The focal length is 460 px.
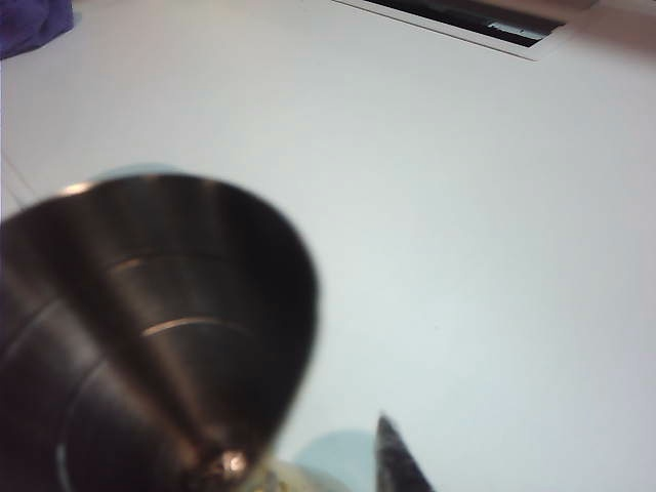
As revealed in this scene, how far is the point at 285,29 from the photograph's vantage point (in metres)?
0.405

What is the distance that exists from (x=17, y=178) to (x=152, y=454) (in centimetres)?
21.3

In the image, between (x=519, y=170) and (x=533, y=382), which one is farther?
(x=519, y=170)

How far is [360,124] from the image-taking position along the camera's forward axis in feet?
0.961

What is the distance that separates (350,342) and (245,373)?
0.042 meters

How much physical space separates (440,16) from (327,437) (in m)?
0.361

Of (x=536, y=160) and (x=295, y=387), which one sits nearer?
(x=295, y=387)

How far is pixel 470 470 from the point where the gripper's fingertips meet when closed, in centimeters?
8.2

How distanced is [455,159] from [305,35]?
206 mm

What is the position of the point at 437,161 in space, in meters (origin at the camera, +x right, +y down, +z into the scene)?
(0.058, -0.046, 0.260)

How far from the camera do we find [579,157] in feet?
0.830

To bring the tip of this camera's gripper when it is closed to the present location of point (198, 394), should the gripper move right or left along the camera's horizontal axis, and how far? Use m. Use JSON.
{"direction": "left", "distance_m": 0.039}

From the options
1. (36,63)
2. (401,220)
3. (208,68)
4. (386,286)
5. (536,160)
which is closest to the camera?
(386,286)

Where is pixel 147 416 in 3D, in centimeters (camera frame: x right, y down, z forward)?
(-6.3, 5.8, 15.8)

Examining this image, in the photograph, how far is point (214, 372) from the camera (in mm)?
173

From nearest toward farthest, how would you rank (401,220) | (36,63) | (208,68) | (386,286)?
(386,286)
(401,220)
(208,68)
(36,63)

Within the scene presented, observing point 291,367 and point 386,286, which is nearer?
point 291,367

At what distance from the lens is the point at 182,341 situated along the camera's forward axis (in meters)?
0.181

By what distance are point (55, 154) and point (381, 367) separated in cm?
25.1

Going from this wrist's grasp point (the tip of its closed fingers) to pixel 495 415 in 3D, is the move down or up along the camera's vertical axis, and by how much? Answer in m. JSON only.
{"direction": "down", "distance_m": 0.021}

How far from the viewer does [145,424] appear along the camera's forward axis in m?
0.156

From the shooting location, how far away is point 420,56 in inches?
13.75

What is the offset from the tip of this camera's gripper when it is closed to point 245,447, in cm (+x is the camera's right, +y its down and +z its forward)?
(-2.0, 3.0, 5.9)

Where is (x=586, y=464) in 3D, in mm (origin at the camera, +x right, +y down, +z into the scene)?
(79, 69, 147)

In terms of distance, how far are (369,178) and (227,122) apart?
0.113 meters

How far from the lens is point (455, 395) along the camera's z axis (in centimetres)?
16.6

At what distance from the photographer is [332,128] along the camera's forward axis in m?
0.292
